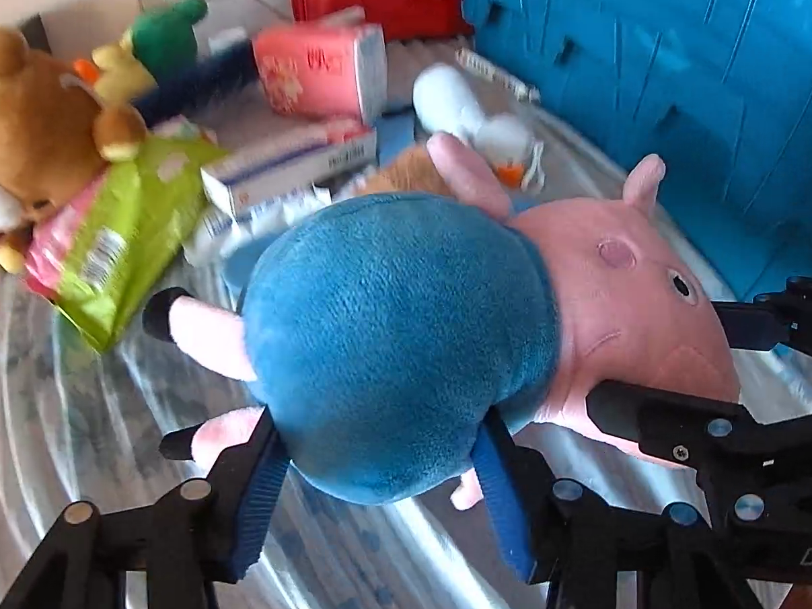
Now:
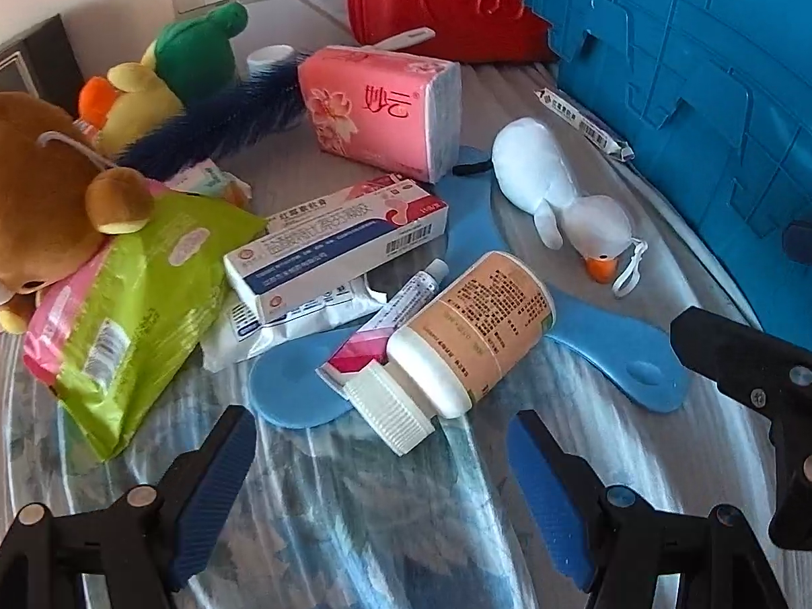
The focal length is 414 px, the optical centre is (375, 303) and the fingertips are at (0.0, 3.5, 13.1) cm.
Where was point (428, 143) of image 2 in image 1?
[359, 91]
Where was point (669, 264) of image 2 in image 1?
[574, 169]
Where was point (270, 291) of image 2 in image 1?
[239, 188]
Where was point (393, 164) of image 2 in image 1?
[332, 112]
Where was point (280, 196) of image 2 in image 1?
[241, 140]
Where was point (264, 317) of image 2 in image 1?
[234, 212]
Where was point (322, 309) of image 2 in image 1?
[280, 208]
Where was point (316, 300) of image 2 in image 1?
[275, 200]
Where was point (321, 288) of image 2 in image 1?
[279, 189]
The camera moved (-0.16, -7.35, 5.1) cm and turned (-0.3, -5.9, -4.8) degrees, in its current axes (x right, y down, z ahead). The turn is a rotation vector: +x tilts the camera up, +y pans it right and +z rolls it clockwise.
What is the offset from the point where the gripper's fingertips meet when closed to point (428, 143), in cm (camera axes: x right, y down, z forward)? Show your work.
Same point in image 1: (359, 91)
Lens distortion: too large to triangulate
Depth by eye ≈ 26.4 cm
Right of the camera ≈ 3.6 cm
Down from the camera ≈ -10.8 cm
From the fingertips = (right, down, depth) - fingertips = (3.6, -10.8, 26.4) - (0.0, 3.5, 13.1) = (3.6, -14.3, 13.3) cm
Between the fingers? no
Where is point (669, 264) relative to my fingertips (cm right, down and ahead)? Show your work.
Same point in image 1: (574, 169)
Lens distortion: too large to triangulate
Depth by eye ≈ 25.3 cm
Right of the camera ≈ 22.1 cm
Down from the camera ≈ -3.0 cm
From the fingertips = (right, down, depth) - fingertips = (22.1, -3.0, 25.3) - (0.0, 3.5, 13.1) = (22.1, -6.5, 12.2) cm
Between the fingers? no
